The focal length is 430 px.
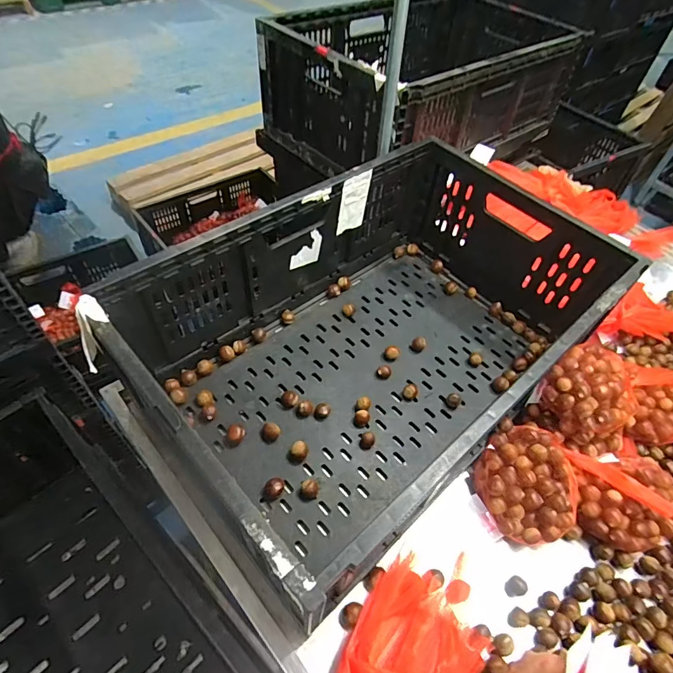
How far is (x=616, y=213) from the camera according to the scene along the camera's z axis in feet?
3.028

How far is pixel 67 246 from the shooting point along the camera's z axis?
1.937 m

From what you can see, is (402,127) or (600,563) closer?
(600,563)

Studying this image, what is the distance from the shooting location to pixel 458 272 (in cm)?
81.3

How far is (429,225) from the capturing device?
0.814m

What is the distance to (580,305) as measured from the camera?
0.655 meters

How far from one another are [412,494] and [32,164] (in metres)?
1.860

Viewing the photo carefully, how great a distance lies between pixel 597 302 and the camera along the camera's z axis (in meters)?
0.505

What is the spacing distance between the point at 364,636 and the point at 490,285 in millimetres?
582

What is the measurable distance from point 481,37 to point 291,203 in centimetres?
89.3

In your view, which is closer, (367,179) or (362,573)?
(362,573)

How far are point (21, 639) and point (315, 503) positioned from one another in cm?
52.5

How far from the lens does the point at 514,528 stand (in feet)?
1.697

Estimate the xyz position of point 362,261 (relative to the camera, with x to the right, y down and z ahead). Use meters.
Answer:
(0.048, -0.138, 0.803)

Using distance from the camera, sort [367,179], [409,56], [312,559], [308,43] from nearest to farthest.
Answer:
[312,559] < [367,179] < [308,43] < [409,56]

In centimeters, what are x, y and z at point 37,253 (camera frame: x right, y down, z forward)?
(-114.7, -31.7, 171.6)

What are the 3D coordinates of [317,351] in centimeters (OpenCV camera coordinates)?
(-3.1, 2.5, 70.4)

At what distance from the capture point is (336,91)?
79.5 cm

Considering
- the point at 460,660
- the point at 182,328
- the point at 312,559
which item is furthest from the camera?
the point at 182,328

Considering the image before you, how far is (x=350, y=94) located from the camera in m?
0.770

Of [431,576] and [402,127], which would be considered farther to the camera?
[402,127]

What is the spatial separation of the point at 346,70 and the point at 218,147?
2.173m

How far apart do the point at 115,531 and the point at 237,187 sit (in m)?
1.566
